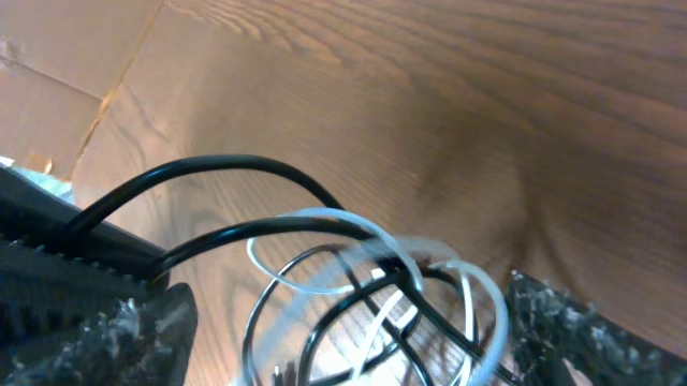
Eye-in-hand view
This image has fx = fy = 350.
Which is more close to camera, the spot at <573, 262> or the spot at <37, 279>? The spot at <37, 279>.
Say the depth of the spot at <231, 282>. 12.5 inches.
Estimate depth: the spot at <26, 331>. 2.9 inches.
